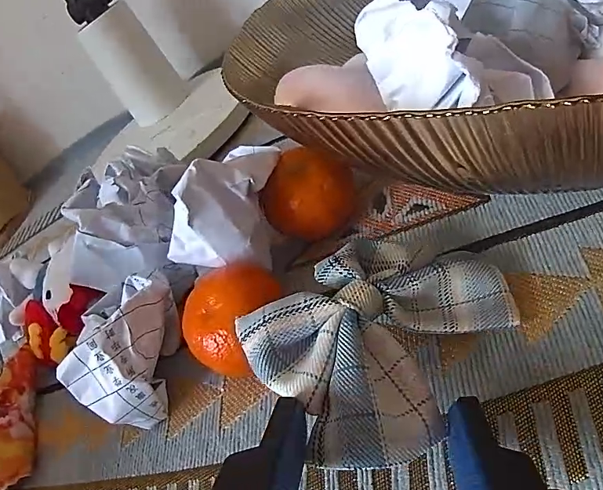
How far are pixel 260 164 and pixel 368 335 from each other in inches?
3.49

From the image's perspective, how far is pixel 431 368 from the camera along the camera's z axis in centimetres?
13.9

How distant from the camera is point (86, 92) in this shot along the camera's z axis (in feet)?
1.438

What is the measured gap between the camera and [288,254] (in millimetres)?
200

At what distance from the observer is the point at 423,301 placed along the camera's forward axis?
15.1 centimetres

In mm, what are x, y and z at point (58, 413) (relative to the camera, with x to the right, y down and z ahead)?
(-129, 83, 217)

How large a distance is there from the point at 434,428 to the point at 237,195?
0.105 meters

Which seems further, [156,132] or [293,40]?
[156,132]

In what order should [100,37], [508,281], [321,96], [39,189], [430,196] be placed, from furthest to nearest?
[39,189]
[100,37]
[430,196]
[321,96]
[508,281]

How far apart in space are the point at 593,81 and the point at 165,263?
0.186 m

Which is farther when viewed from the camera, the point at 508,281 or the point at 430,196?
the point at 430,196

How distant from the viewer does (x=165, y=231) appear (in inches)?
8.26

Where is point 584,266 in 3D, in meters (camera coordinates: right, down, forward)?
(0.090, 0.006, 0.135)

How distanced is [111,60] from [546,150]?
1.089 feet

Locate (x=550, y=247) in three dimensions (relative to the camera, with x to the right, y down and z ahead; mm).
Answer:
(83, 0, 147)

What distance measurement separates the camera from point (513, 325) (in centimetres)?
13.5

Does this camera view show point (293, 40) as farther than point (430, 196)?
Yes

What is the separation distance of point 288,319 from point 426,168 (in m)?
0.056

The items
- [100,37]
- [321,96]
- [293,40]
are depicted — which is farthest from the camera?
[100,37]

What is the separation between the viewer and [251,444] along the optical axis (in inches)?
6.02

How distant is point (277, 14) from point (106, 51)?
0.161 m

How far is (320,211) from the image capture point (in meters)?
0.188

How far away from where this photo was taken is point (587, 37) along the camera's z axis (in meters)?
0.161
